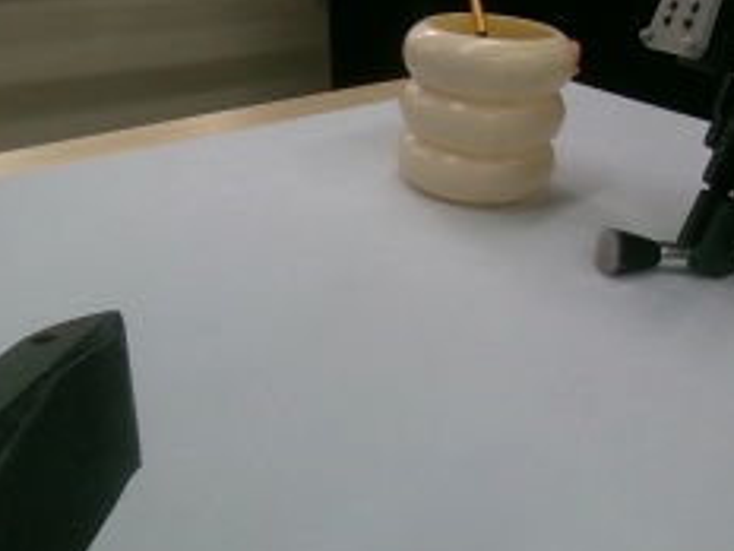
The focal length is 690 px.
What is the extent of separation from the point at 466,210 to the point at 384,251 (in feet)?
0.255

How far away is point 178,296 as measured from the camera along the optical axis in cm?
32.1

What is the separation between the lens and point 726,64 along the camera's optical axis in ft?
1.049

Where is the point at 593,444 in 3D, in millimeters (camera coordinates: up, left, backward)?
(-62, -83, -246)

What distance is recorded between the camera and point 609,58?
113.6 centimetres

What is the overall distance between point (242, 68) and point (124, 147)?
1.362 meters

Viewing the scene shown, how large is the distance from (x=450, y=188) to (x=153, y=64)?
1.417m

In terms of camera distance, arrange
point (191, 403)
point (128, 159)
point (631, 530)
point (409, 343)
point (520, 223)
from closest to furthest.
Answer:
point (631, 530) < point (191, 403) < point (409, 343) < point (520, 223) < point (128, 159)

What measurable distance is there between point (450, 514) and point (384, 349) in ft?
0.296

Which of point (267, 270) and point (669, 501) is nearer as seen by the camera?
point (669, 501)

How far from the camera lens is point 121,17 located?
1.562 metres

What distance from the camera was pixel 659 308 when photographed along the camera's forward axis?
332 millimetres

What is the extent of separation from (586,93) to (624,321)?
1.382ft

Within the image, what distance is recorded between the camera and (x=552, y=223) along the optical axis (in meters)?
0.411

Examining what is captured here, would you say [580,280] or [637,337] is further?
[580,280]

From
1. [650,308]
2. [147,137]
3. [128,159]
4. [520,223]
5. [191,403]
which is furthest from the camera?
[147,137]

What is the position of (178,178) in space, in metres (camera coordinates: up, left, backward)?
(0.061, 0.119, -0.440)

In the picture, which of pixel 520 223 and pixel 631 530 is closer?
pixel 631 530

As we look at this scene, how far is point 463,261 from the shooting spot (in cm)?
36.3

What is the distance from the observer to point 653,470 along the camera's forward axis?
23.6 cm

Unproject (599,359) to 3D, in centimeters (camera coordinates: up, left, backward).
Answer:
(-3.6, -10.1, -29.3)

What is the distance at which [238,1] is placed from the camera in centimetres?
174.2

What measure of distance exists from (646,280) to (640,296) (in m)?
0.020
